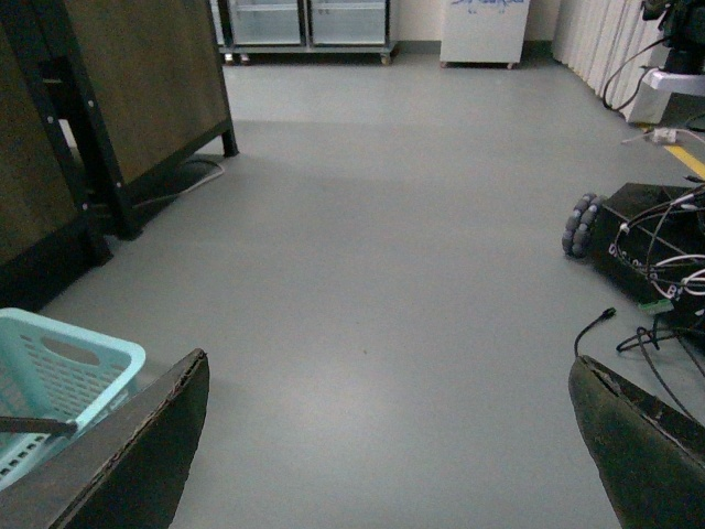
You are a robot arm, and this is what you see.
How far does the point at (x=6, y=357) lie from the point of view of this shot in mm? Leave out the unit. 656
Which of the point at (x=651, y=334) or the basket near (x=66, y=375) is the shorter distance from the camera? basket near (x=66, y=375)
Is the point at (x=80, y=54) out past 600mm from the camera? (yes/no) Yes.
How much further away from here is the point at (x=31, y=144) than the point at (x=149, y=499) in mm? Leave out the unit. 835
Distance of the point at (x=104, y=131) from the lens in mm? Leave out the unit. 1087
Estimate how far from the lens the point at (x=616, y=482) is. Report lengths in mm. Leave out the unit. 84
